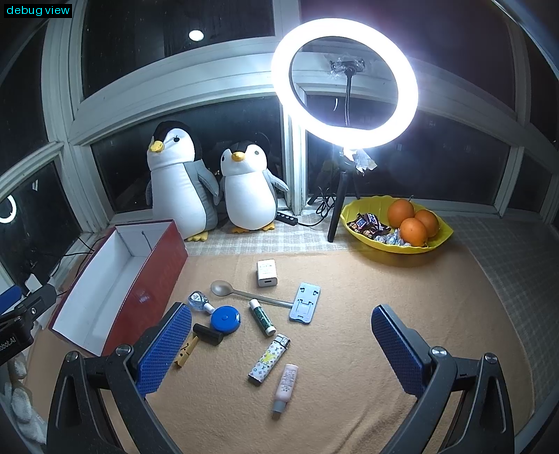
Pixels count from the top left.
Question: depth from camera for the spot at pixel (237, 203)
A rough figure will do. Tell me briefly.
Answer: 48 cm from the camera.

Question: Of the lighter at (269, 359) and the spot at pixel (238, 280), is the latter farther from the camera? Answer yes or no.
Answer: Yes

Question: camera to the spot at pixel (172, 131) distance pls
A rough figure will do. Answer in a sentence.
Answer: The depth is 40 cm.

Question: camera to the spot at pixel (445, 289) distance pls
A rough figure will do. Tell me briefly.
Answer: 35 cm or so.

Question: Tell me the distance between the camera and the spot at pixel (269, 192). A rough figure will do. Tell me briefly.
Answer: 49 cm or so.

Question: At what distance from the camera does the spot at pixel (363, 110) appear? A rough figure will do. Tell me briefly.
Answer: Around 43 cm.

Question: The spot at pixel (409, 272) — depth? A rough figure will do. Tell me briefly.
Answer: 40 cm from the camera.

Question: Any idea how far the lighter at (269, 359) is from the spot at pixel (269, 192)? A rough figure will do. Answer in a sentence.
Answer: That's roughly 35 cm.

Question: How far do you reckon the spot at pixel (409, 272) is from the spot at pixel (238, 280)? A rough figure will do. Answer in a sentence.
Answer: They're about 36 cm apart.

